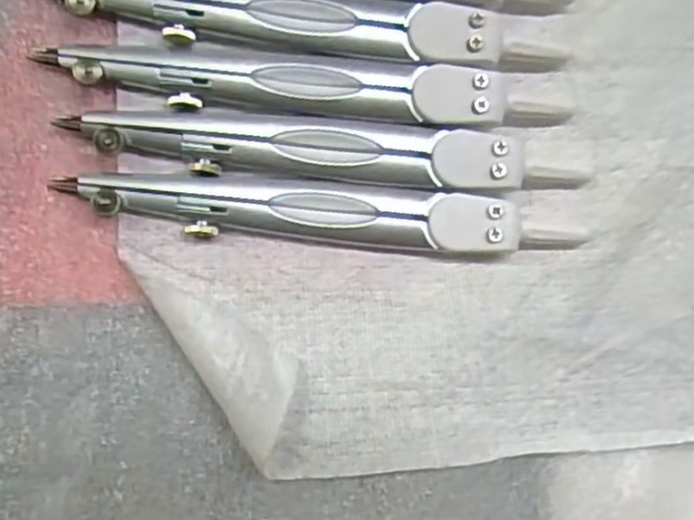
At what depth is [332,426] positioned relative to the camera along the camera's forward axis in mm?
167

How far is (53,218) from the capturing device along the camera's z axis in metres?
0.169

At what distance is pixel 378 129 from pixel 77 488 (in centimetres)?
11.1

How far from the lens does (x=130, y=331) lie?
0.550ft

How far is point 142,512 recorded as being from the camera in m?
0.159

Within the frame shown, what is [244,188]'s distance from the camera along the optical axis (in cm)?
17.2

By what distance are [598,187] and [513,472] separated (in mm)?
78

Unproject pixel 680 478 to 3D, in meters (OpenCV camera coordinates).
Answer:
(0.093, 0.061, 0.195)

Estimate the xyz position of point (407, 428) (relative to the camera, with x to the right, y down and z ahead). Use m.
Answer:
(0.015, 0.041, 0.171)

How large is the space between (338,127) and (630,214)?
3.24 inches

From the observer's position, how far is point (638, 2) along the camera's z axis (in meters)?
0.186

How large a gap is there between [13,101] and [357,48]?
0.277 feet

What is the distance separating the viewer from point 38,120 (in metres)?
0.170

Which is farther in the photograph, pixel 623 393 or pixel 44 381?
pixel 623 393

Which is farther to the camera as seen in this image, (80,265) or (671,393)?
(671,393)

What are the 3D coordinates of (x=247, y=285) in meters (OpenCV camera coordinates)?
(-0.025, 0.006, 0.174)

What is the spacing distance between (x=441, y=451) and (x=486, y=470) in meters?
0.014

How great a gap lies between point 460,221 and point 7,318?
0.111 m

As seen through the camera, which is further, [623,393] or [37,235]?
[623,393]

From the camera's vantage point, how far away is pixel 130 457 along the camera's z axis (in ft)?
0.530

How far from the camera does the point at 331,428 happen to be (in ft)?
0.548
